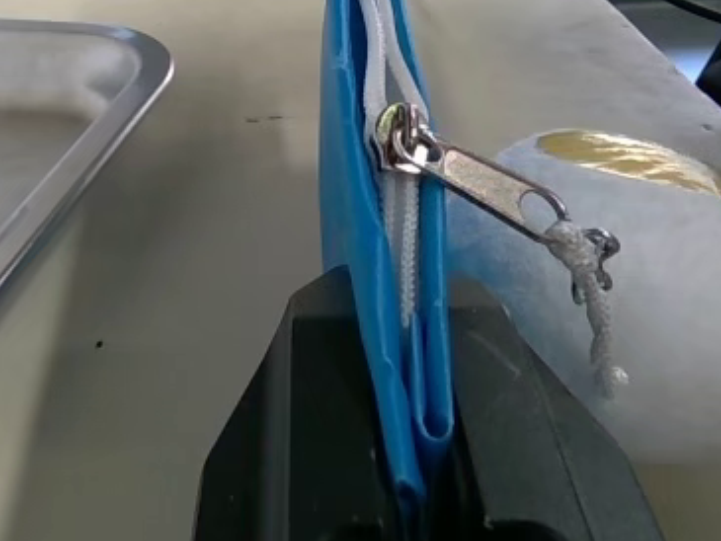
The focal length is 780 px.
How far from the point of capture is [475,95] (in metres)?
0.27

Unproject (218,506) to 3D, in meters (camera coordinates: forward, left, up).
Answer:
(0.061, 0.011, -0.018)

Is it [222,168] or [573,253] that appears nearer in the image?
[573,253]

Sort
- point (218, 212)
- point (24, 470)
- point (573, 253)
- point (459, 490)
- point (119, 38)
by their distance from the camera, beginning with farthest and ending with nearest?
1. point (119, 38)
2. point (218, 212)
3. point (24, 470)
4. point (573, 253)
5. point (459, 490)

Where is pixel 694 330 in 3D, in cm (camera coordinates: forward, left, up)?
(12.1, -5.0, -0.9)

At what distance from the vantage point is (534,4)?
1.094 ft

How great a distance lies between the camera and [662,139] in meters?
0.24

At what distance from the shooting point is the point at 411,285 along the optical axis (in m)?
0.07

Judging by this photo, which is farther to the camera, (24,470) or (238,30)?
(238,30)

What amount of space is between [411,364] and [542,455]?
0.01 m

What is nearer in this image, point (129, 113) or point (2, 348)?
point (2, 348)

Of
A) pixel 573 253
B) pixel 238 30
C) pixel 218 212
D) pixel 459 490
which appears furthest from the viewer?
pixel 238 30

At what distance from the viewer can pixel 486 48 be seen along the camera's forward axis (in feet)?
0.98

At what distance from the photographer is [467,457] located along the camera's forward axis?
0.06 meters

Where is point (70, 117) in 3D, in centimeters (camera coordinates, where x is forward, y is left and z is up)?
(25.5, 9.8, 5.2)

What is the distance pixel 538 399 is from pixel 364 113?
0.123 ft

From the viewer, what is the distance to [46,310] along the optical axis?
0.594 ft

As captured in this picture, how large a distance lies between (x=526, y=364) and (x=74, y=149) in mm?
168

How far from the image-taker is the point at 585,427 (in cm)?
6.8

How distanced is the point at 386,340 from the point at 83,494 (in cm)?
9.5

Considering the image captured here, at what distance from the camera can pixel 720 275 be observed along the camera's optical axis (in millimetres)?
122

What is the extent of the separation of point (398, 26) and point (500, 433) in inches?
2.11

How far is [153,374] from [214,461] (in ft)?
0.35
